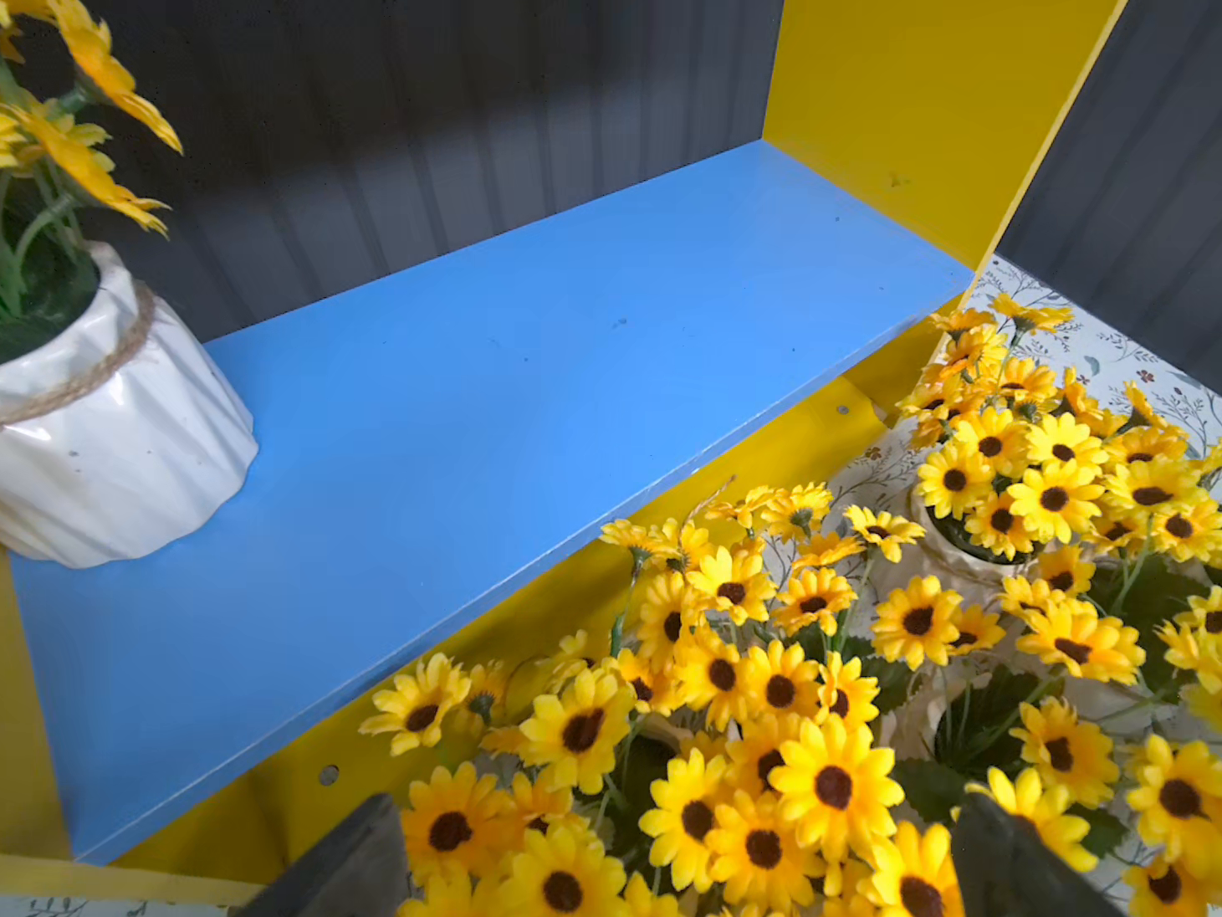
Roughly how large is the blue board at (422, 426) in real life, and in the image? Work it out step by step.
Actual size ~ 49.0 cm
Edges: (37, 684), (808, 170)
Size in the image = sqrt((808 - 37)**2 + (684 - 170)**2) = 927 px
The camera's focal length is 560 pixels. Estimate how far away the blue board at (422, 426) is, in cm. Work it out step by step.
Distance from the camera = focal length * actual size / size in the image = 560 * 49.0 / 927 = 29.6 cm
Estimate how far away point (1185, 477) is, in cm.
25.2
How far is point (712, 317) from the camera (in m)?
0.324
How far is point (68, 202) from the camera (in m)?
0.170
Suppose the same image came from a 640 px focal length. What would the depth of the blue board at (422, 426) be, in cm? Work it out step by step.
Distance from the camera = focal length * actual size / size in the image = 640 * 49.0 / 927 = 33.8 cm
